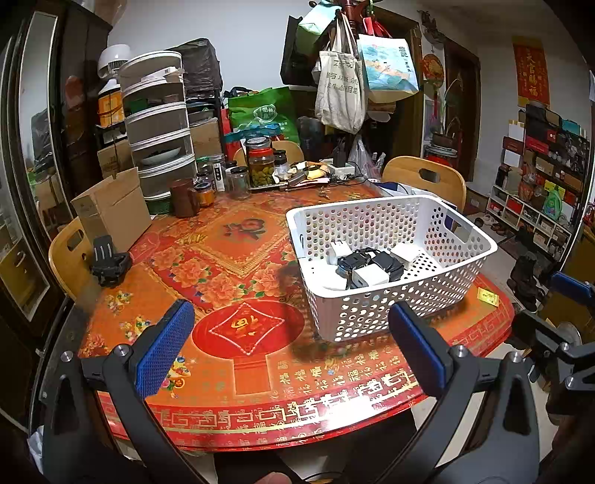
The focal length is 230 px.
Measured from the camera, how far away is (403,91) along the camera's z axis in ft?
2.54

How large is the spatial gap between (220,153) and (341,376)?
1192 millimetres

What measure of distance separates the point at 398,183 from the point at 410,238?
0.53 m

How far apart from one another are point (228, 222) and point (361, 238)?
38.2cm

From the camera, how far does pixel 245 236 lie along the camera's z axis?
56.9 centimetres

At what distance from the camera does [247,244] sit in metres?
0.54

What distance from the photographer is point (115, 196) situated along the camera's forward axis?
51.2 centimetres

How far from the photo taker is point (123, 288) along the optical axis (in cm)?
39.4

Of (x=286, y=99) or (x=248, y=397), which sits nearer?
(x=248, y=397)

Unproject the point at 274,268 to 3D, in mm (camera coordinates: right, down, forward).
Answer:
(-36, 70, 457)

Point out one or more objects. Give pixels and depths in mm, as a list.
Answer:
- worktop [237, 376]: 262 mm

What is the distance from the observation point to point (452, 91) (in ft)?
4.95

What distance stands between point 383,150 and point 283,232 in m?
1.00

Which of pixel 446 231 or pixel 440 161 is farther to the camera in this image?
pixel 440 161

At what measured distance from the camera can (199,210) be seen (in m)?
0.71

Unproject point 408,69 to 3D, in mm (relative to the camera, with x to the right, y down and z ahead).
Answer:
(522, -735, 711)

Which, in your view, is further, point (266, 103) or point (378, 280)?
point (266, 103)

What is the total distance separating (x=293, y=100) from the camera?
1.23m
